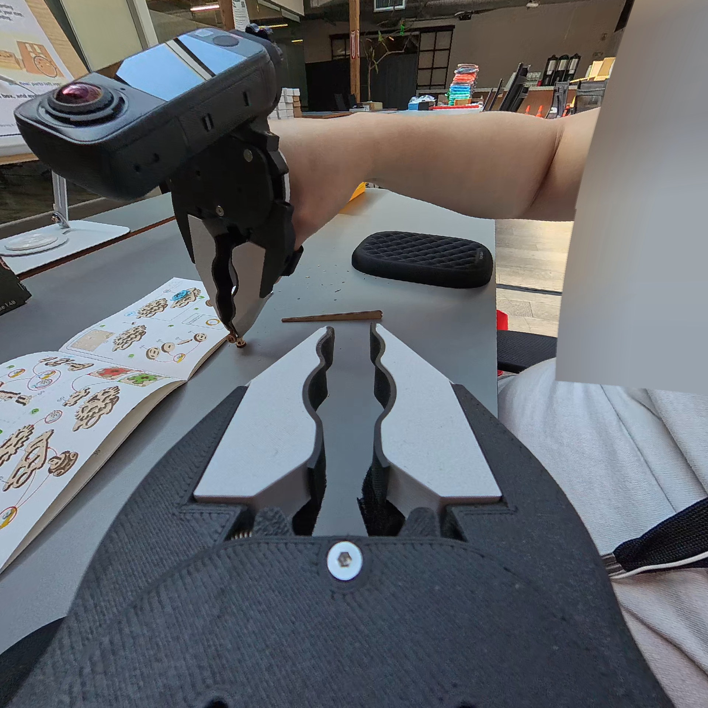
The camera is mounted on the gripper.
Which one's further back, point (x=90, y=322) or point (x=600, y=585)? point (x=90, y=322)
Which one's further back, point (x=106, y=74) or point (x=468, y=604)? point (x=106, y=74)
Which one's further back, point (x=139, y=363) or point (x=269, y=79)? point (x=139, y=363)
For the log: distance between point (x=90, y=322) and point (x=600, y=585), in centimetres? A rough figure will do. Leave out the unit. 42
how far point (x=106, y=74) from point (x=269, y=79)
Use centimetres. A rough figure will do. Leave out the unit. 7
